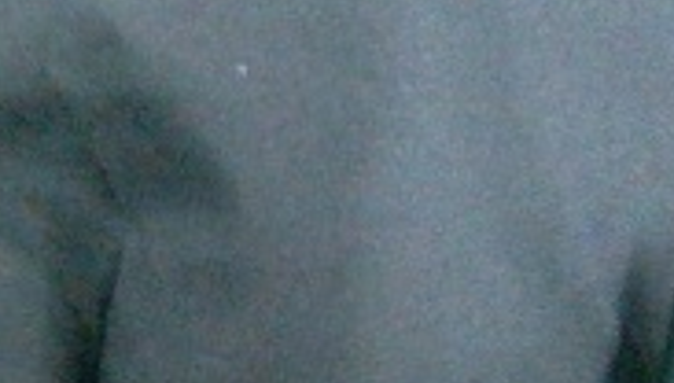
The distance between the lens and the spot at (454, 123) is 10.2 cm.
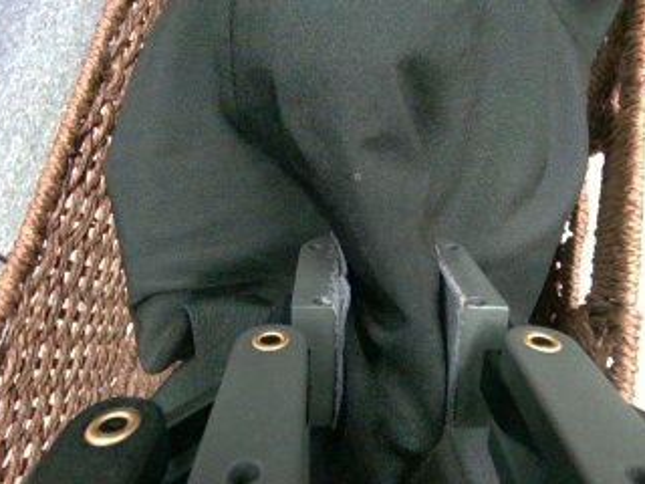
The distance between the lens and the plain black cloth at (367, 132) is 7.9 cm.
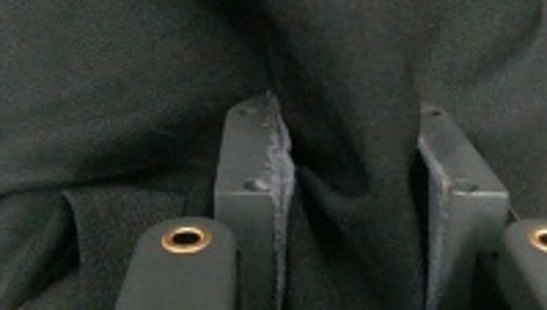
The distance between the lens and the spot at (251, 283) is 7.8 cm.
